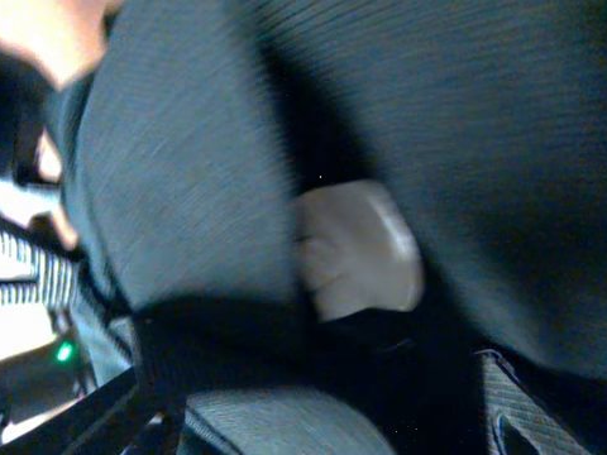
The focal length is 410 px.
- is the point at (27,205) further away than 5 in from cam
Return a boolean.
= true
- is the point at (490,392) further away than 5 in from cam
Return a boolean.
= false
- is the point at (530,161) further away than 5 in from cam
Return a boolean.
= false
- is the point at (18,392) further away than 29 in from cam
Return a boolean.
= false
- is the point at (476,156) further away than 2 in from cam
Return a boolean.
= true
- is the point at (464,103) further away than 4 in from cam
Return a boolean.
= false
